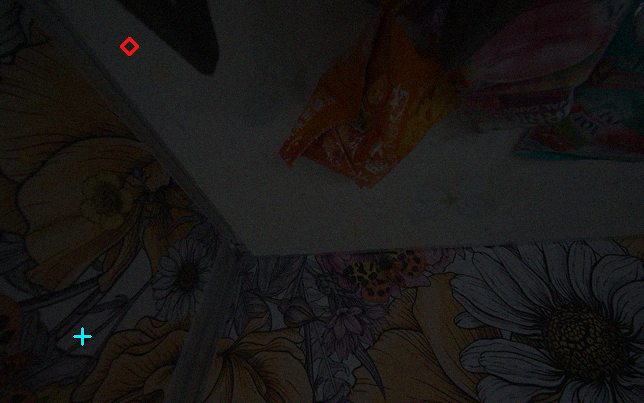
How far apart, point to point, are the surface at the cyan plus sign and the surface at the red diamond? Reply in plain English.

Around 10.9 in.

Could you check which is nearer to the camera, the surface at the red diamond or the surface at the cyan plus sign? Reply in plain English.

The surface at the red diamond is closer.

